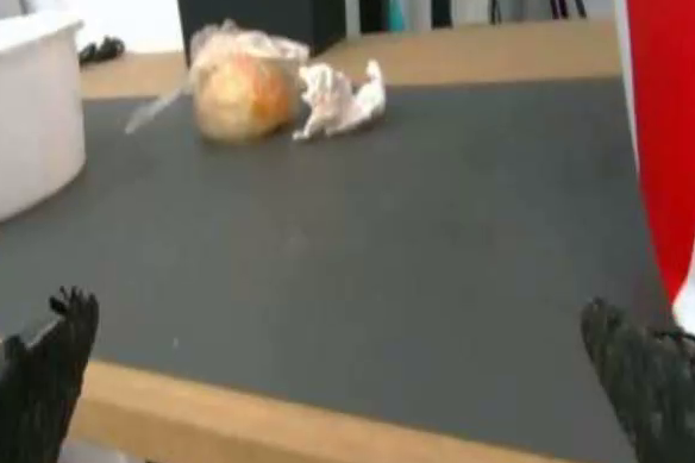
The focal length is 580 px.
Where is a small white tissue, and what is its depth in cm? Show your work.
Pixel: (342, 110)
Edges: (305, 102), (385, 97)
Span in the image = √((385 − 305)² + (102 − 97)²) = 80 px
True span ≈ 6.7 cm
Depth = focal length × true span ÷ span in the image = 580 × 6.7 ÷ 80 = 48.6 cm
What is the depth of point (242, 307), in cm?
29.6
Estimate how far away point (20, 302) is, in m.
0.33
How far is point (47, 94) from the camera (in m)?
0.43
